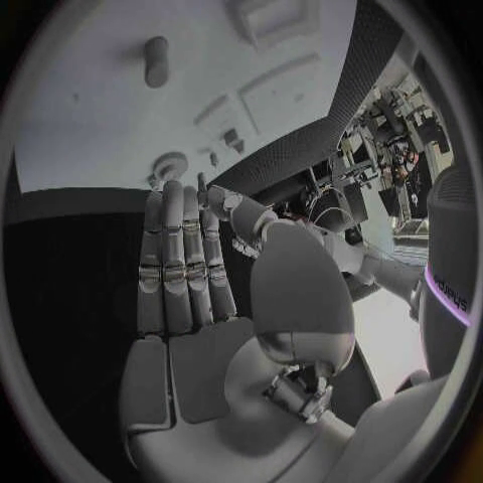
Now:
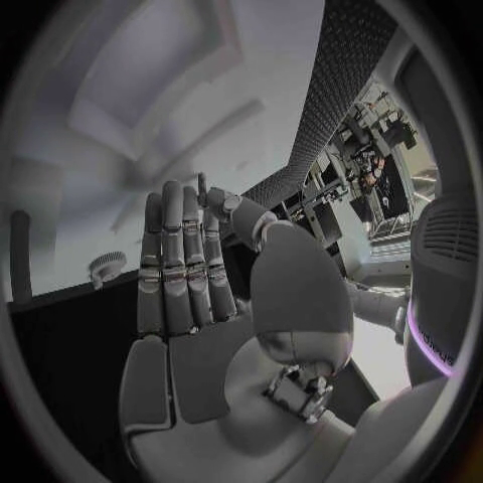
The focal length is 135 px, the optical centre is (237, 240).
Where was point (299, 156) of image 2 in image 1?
[335, 112]
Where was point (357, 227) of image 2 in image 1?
[383, 219]
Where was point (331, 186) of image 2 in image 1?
[361, 166]
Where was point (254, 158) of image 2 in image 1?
[305, 98]
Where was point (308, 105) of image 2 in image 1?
[344, 67]
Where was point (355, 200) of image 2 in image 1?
[384, 191]
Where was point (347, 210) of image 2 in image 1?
[375, 199]
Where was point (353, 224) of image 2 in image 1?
[380, 214]
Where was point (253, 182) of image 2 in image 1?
[299, 123]
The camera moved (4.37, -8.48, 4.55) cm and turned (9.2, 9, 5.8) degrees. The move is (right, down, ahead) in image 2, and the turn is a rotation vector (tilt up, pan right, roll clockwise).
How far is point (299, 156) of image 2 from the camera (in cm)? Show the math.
Same point in image 1: (335, 112)
Lens distortion: too large to triangulate
Depth: about 22.6 cm
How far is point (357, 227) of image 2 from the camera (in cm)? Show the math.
Same point in image 1: (383, 219)
Lens distortion: too large to triangulate
Depth: about 232.5 cm
